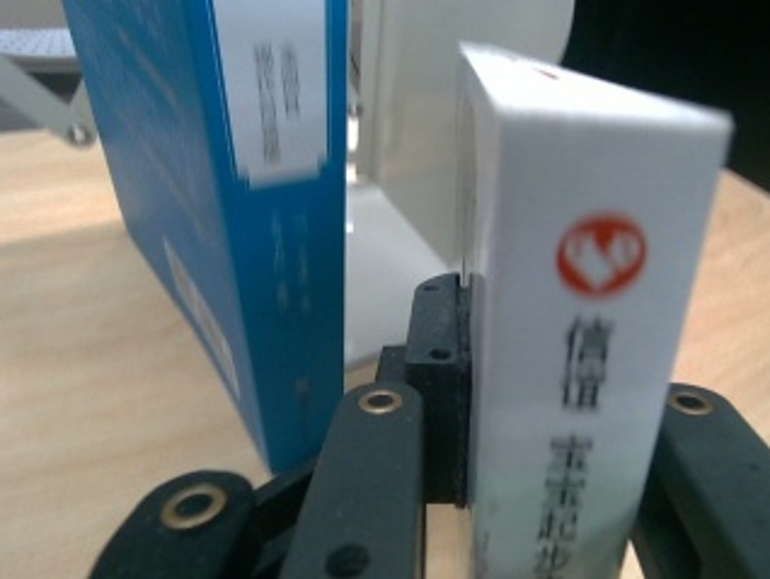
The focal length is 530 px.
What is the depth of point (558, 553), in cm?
7.0
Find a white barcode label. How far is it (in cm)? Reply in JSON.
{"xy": [272, 30], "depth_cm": 9.1}
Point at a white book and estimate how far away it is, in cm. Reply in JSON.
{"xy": [592, 156], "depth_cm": 4.7}
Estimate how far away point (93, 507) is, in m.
0.169
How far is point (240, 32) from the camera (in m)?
0.089
